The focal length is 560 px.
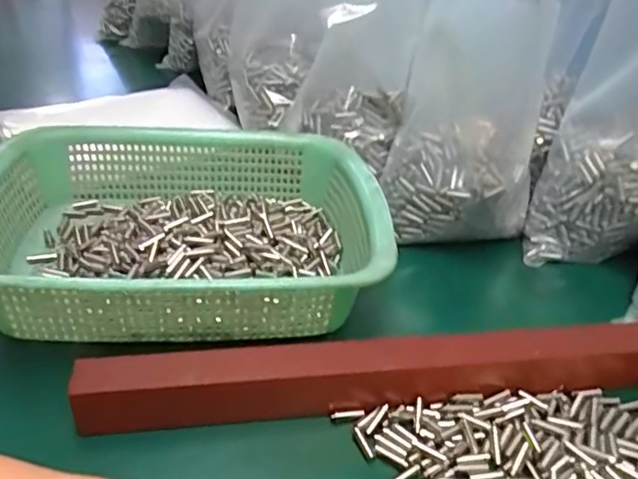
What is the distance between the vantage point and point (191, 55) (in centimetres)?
81.9

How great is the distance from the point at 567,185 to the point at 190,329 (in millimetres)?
333

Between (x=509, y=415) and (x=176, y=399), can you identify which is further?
(x=509, y=415)

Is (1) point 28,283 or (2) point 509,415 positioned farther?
(2) point 509,415

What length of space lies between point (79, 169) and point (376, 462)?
35.0 cm

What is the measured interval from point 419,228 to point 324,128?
0.135 meters

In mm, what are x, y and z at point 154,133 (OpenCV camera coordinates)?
(-146, -94, 495)

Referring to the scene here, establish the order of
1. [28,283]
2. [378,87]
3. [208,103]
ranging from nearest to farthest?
[28,283] → [378,87] → [208,103]

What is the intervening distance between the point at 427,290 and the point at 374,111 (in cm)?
17.8

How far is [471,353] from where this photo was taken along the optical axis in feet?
1.164

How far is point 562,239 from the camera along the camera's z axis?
49.3 cm

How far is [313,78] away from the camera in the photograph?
52.7 cm

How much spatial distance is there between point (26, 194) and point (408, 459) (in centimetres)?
35.8

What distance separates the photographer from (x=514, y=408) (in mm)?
354

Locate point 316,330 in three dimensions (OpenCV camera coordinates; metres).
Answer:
(-0.002, 0.063, 0.392)

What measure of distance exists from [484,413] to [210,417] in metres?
0.169

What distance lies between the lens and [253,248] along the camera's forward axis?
42.0 centimetres

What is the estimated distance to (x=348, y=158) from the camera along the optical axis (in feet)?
1.581

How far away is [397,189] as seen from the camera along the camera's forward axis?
492mm

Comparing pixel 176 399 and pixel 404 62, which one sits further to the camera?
pixel 404 62

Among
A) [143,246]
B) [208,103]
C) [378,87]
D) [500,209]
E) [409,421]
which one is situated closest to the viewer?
[409,421]

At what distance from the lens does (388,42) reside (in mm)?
501

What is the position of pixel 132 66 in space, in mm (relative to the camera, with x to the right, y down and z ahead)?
(-296, -274, 884)
